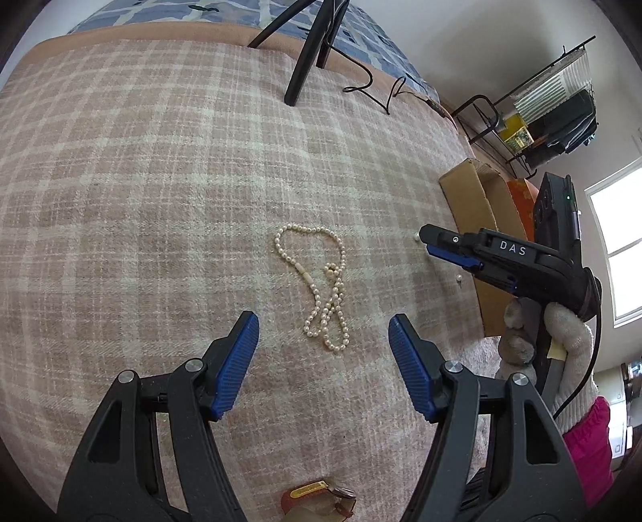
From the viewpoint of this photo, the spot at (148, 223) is 138 mm away.
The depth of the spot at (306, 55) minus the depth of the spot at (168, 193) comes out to 63 mm.
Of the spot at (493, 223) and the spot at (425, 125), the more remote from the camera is the spot at (425, 125).
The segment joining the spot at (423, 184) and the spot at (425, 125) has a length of 182 mm.
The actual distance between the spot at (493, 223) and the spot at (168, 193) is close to 353 mm.
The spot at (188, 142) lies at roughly 170 mm from the camera.
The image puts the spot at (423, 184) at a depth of 315 mm.
